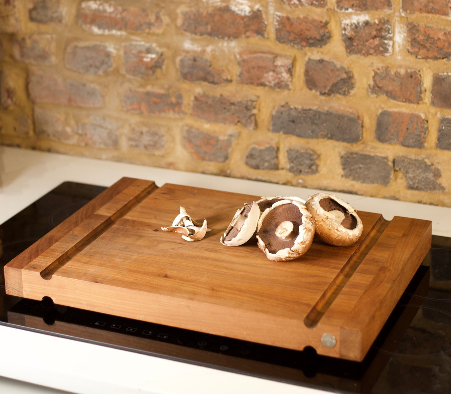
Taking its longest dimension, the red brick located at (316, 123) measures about 19 cm.
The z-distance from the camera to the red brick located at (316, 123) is 190 cm.
